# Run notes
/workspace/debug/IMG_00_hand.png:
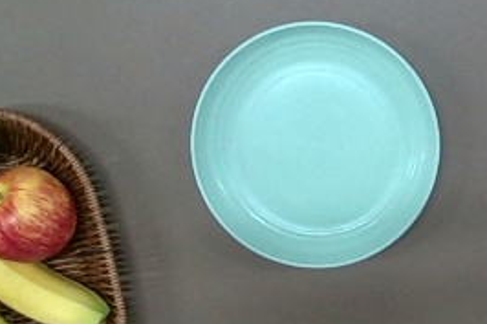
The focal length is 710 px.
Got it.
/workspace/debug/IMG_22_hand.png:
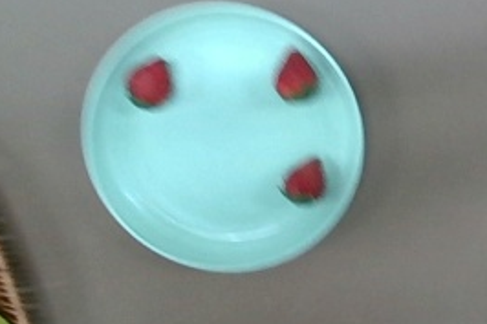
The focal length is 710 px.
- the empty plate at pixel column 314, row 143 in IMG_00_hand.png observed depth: 23 inches.
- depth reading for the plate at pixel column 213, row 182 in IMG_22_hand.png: 21 inches.
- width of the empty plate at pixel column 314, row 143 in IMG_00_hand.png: 8 inches.
